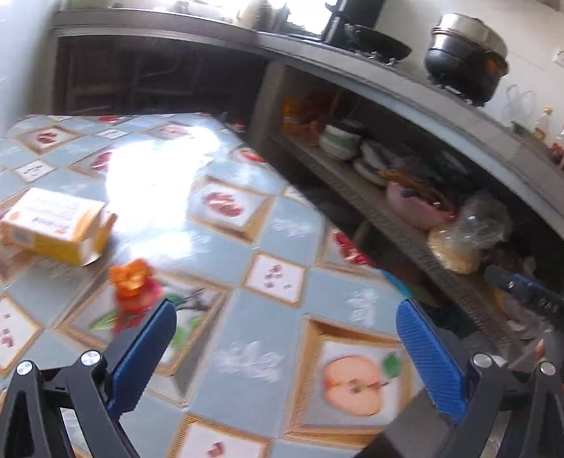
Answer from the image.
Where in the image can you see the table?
[239, 249]
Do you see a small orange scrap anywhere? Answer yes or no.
Yes.
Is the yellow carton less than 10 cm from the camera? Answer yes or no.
No.
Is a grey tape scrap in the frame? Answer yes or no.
No.
